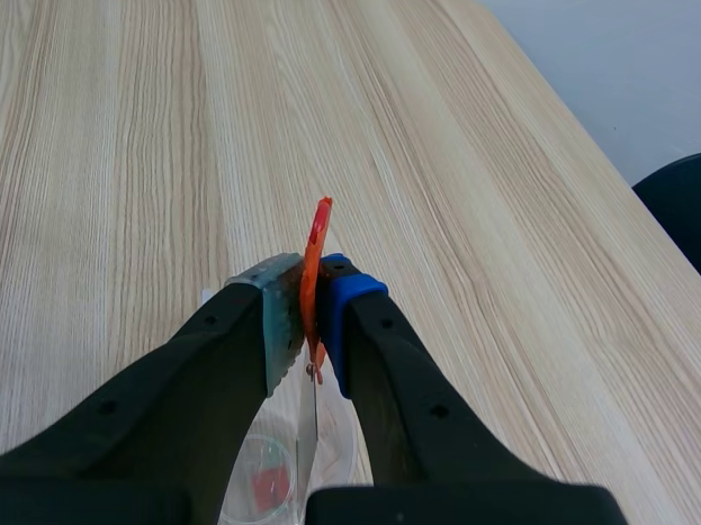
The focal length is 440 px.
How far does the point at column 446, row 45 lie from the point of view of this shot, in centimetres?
53.4 cm
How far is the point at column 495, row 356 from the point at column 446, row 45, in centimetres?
40.2 cm
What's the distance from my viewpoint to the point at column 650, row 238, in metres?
0.397 m
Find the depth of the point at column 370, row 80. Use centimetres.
47.3 cm
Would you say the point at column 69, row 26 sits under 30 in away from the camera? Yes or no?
Yes
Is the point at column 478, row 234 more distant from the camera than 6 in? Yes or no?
Yes
